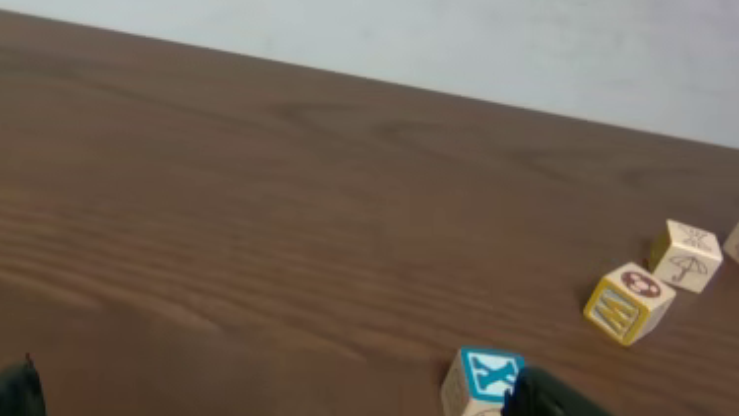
**Question:** After a horizontal flip (left swapped with right), which half of the image would the whitish block at x=483, y=371 be in, right or left?
1: left
2: right
**Answer:** 1

**Question:** Is it false or true that the whitish block at x=483, y=371 lies on the side of the cream cube at x=686, y=259 opposite the right?
1: true
2: false
**Answer:** 1

**Question:** Taking the top-left corner as the origin, which would have the minimum y pixel coordinate, the cream cube at x=686, y=259 or the whitish block at x=483, y=371?
1: the whitish block
2: the cream cube
**Answer:** 2

